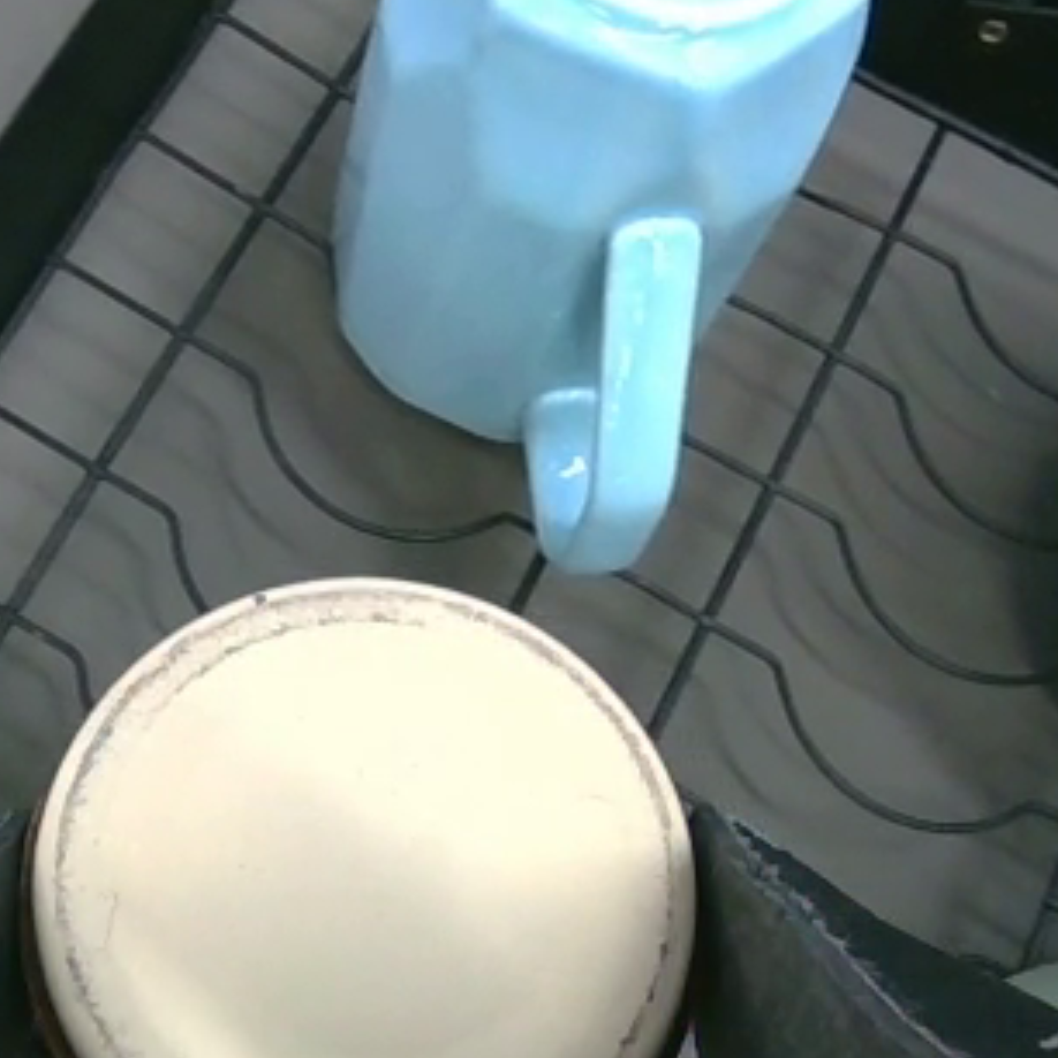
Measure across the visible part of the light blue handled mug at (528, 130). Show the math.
Actual size ~ 7.1 cm
Edge pixels: (367, 61), (765, 232)
Apparent size = sqrt((765 - 367)**2 + (232 - 61)**2) = 433 px
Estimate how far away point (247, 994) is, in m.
0.120
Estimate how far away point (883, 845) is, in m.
0.284
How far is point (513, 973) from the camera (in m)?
0.122
